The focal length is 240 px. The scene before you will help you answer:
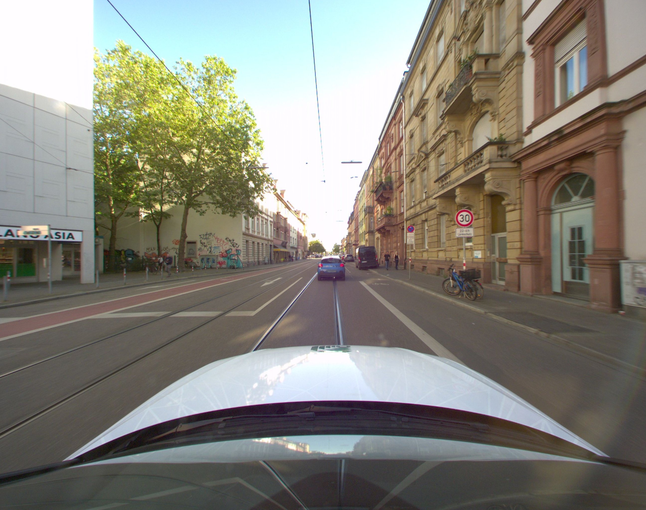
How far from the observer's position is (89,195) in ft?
48.5

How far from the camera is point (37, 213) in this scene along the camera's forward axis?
1285cm

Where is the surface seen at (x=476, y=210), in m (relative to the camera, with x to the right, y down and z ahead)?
(6.72, -1.91, 10.89)

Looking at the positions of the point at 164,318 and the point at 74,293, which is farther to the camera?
the point at 74,293

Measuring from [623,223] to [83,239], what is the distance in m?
23.4

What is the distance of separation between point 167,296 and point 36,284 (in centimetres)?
1280

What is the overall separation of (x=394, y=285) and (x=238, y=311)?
8.17 m

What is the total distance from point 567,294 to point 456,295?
2.98m

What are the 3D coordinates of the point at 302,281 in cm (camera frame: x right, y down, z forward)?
(-143, 162, 1400)

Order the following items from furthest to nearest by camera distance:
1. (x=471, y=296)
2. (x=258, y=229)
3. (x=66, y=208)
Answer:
(x=258, y=229) → (x=66, y=208) → (x=471, y=296)

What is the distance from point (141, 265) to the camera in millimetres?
25850

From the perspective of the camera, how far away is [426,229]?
1828 centimetres

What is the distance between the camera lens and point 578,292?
6.97 m

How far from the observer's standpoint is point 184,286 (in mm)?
13433

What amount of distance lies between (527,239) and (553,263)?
100cm

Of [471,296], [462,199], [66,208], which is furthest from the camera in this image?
[66,208]

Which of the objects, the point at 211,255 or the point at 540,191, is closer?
the point at 540,191

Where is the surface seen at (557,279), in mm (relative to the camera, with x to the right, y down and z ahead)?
(7223, 816, 7601)

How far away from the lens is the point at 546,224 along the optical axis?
7811 mm

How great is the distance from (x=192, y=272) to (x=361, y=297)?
68.6 ft

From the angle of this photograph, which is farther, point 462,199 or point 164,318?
point 462,199

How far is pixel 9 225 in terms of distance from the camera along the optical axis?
1200cm

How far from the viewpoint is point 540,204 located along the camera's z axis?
7.88m
